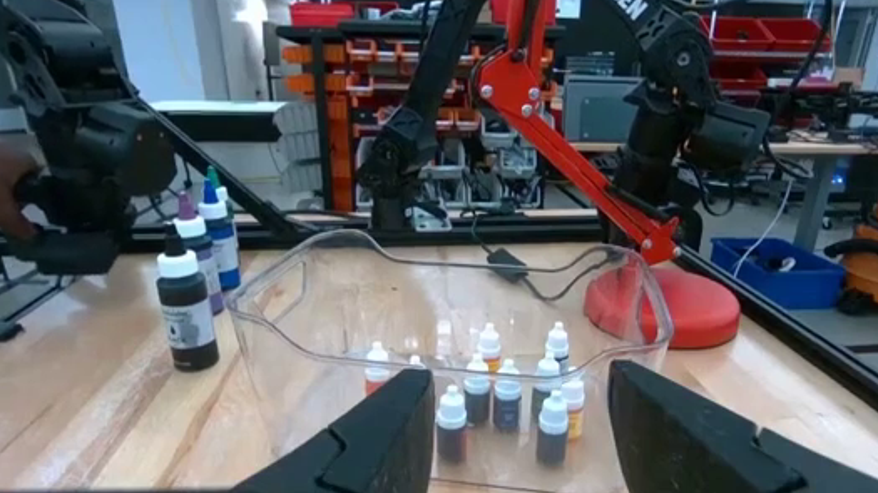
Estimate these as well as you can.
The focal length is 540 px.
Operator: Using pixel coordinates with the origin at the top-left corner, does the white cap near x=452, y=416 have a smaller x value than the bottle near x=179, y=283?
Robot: No
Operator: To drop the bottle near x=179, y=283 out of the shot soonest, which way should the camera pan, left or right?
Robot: Right
